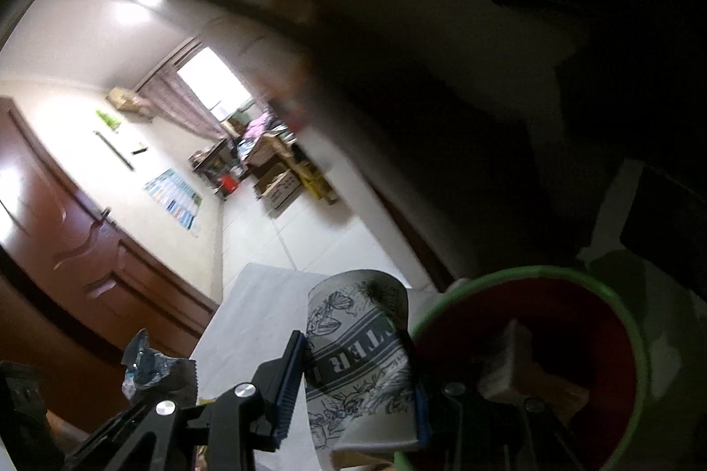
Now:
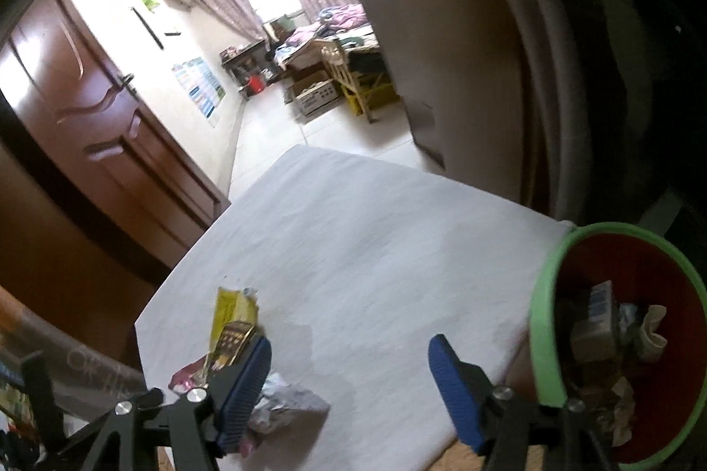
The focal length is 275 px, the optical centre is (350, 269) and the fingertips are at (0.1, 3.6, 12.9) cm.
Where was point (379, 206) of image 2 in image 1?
[298, 318]
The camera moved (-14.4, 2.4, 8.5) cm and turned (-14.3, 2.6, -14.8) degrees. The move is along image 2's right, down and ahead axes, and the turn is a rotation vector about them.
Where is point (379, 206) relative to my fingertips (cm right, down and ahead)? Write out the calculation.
Same point in image 1: (298, 318)
Lens distortion: small
With the camera's turn undone = (298, 318) rotated by (14.3, -2.6, 14.8) degrees = (283, 233)
Disparity in x = 283 − 379 = -96 px
Pixels from centre = 283 − 350 = -67 px
Depth = (focal length × move right − pixels from centre × move ahead) ÷ disparity = (275 × (-14.4) − (-67) × 8.5) ÷ (-96) = (-3960 − (-569.5)) ÷ (-96) = -3390.5 ÷ (-96) = 35.3 cm
Right of the camera ≈ 3.8 cm
Down from the camera ≈ -8.3 cm
From the fingertips = (right, down, depth) − fingertips = (3.8, -8.3, 35.3) − (0.1, 3.6, 12.9) = (3.7, -11.9, 22.4) cm
Between the fingers? no
